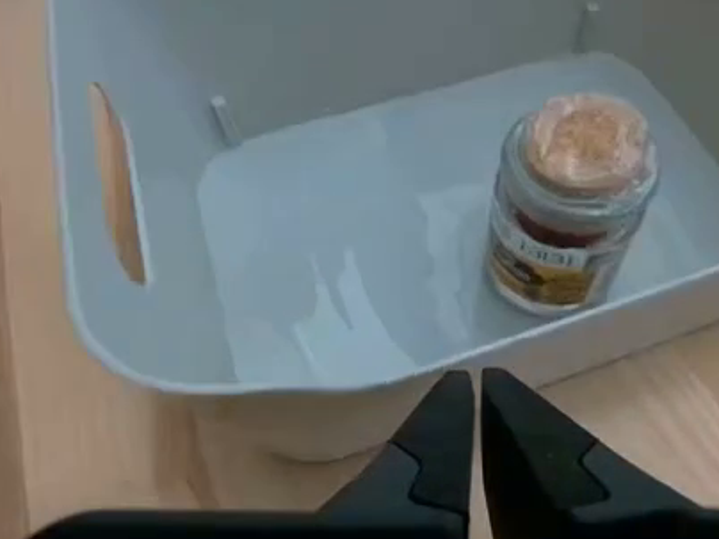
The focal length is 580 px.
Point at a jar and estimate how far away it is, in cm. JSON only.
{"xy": [575, 189], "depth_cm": 13.5}
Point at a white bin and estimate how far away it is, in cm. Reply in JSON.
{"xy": [317, 297], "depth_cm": 18.4}
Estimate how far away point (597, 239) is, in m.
0.14
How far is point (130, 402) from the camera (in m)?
0.17
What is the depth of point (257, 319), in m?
0.18
